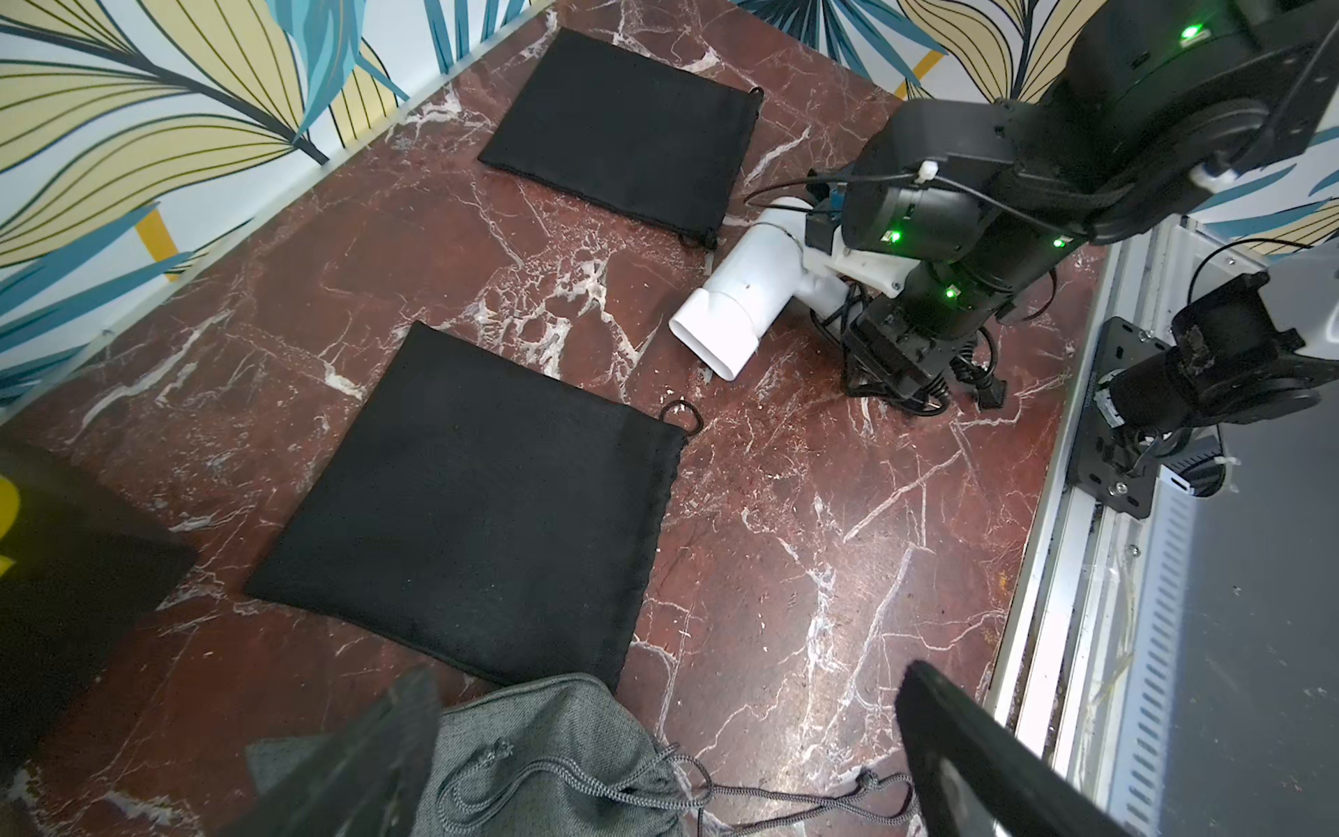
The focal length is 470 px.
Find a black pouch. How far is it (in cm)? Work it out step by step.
Location: (621, 129)
Opposite edges: (517, 96), (739, 169)
Span in pixels = √((739 − 517)² + (169 − 96)²) = 234 px
True span ≈ 24.5 cm
Depth = focal length × true span / span in pixels = 470 × 24.5 / 234 = 49.2 cm
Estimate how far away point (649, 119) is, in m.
0.506
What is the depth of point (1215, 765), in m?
0.352
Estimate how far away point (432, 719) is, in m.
0.092
